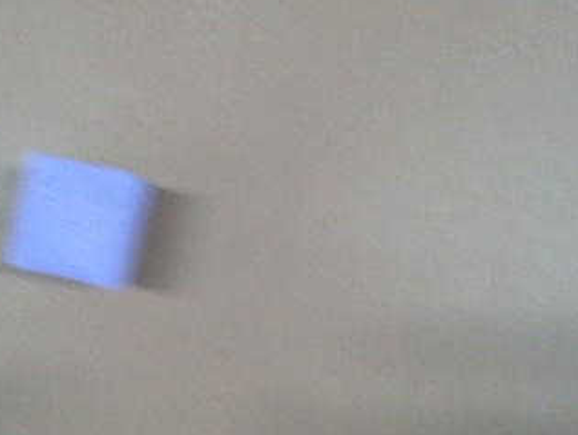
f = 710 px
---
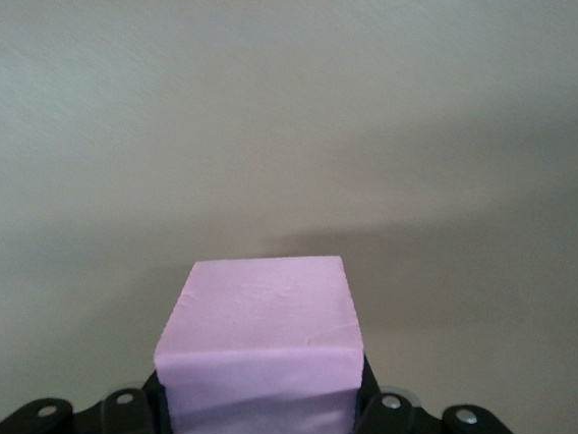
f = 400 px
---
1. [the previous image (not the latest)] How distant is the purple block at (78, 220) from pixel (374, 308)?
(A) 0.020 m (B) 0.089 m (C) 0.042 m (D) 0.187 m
D
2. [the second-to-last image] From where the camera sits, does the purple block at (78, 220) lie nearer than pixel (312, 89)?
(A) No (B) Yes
B
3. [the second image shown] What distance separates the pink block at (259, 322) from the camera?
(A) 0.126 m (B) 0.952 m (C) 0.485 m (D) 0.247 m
A
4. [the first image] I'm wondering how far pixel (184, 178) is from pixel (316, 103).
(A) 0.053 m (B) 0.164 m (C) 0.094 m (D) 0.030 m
C
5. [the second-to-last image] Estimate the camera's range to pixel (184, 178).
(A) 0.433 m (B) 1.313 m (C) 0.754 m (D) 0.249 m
A
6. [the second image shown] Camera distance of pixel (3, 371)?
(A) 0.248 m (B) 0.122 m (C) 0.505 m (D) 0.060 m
A
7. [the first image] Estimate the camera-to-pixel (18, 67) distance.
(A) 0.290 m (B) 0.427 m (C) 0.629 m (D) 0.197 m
B
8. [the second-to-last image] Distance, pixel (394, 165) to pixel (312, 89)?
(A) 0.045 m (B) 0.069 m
B
